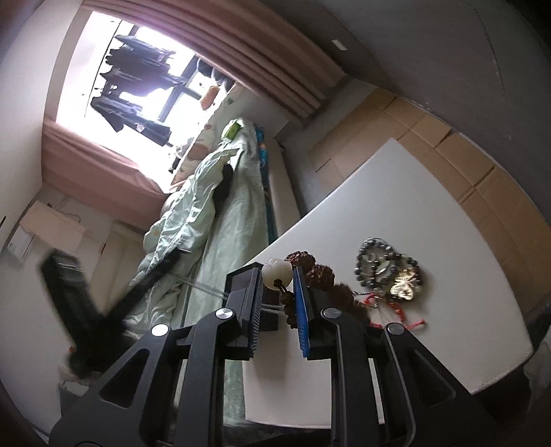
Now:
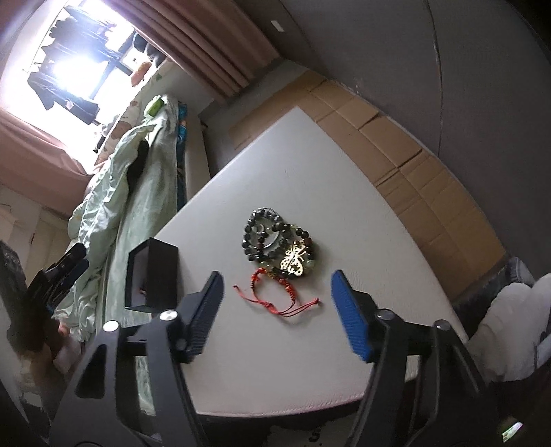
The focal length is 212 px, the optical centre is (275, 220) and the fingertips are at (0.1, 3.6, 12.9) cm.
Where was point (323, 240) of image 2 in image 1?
[427, 267]
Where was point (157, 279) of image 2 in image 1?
[261, 301]
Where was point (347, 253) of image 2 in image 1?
[446, 278]
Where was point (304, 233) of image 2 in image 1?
[413, 262]
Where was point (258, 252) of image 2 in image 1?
[371, 279]
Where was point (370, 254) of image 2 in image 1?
[465, 280]
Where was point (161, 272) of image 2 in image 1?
[266, 294]
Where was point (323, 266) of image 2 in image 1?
[428, 290]
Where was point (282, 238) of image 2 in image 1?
[394, 266]
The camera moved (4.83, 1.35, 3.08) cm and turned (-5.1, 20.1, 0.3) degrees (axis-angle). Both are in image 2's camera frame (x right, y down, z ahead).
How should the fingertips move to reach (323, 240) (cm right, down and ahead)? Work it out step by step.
In image 1: (427, 267)
Lens distortion: too large to triangulate
Estimated depth ≈ 20.4 cm
Right of the camera = (x - centre x) · depth / focal length = (323 - 275) · 20.4 / 212 = 4.6 cm
Down from the camera = (y - centre y) · depth / focal length = (240 - 220) · 20.4 / 212 = 1.9 cm
From the fingertips = (right, down, depth) - fingertips = (4.6, 1.9, 20.4) - (0.1, 3.6, 12.9) = (4.5, -1.7, 7.5) cm
Would the fingertips close on that exact spot? no
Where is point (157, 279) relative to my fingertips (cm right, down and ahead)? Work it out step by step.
In image 1: (261, 301)
Lens distortion: too large to triangulate
Estimated depth ≈ 28.8 cm
Right of the camera ≈ -18.8 cm
Down from the camera ≈ 9.3 cm
From the fingertips = (right, down, depth) - fingertips = (-18.8, 9.3, 28.8) - (0.1, 3.6, 12.9) = (-18.9, 5.7, 15.9) cm
Would the fingertips close on that exact spot? no
